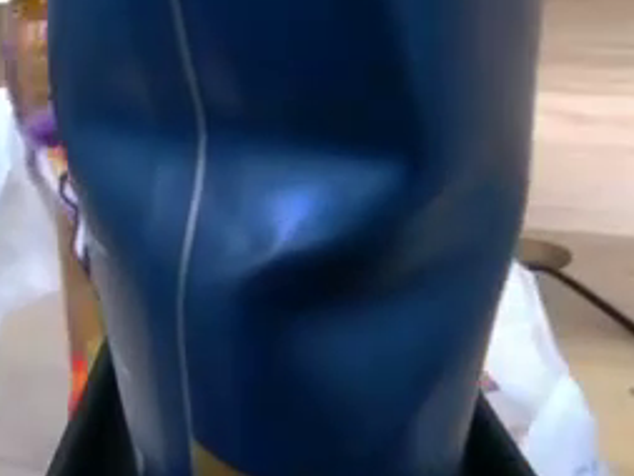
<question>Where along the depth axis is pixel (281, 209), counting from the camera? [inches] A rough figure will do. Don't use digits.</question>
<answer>Two inches</answer>
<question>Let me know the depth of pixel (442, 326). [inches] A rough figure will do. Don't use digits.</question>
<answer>Two inches</answer>
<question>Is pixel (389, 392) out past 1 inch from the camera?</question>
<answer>Yes</answer>
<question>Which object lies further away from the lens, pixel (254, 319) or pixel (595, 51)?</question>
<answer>Pixel (595, 51)</answer>
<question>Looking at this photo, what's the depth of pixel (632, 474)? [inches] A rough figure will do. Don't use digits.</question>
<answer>Thirteen inches</answer>
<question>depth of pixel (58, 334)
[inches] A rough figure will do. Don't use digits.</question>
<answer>Fourteen inches</answer>
